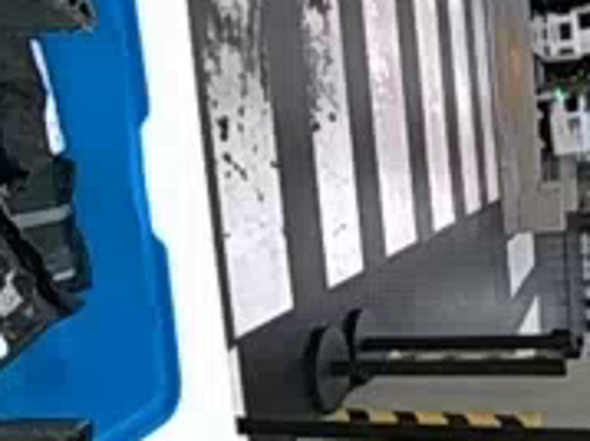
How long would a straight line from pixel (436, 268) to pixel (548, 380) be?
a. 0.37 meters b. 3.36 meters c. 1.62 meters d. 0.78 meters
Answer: c
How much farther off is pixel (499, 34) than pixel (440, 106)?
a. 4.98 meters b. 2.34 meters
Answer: b
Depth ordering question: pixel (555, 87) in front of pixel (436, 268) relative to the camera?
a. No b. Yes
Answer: a
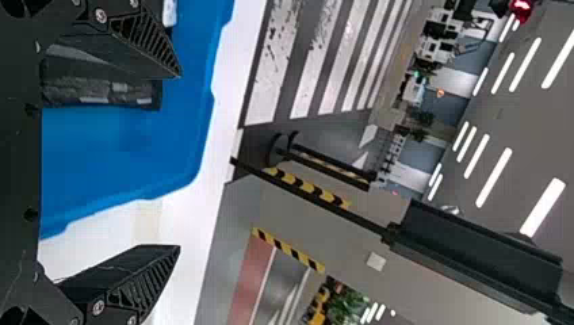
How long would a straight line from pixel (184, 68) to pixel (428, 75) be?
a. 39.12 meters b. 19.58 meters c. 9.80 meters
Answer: c
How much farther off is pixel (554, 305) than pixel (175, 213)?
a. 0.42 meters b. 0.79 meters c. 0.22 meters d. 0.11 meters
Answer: b
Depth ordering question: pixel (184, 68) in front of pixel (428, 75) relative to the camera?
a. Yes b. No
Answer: a
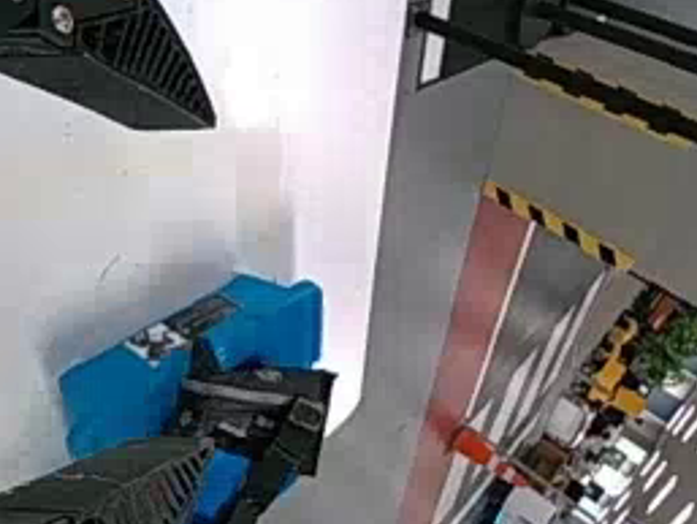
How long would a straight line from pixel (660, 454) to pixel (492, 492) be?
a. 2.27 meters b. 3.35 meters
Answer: b
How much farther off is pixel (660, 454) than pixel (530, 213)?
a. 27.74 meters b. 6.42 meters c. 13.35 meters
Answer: b
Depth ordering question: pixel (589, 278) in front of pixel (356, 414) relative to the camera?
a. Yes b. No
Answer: b
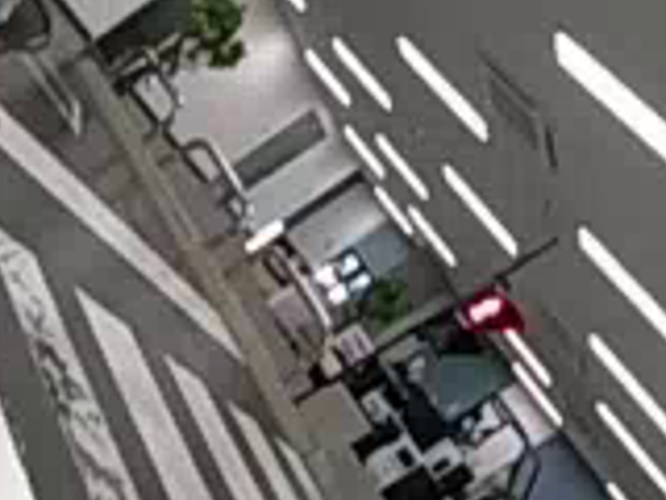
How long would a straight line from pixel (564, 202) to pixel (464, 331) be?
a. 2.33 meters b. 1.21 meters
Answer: b
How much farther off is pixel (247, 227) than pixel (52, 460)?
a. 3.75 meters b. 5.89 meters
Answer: b
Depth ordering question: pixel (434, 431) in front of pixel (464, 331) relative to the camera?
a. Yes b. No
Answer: b
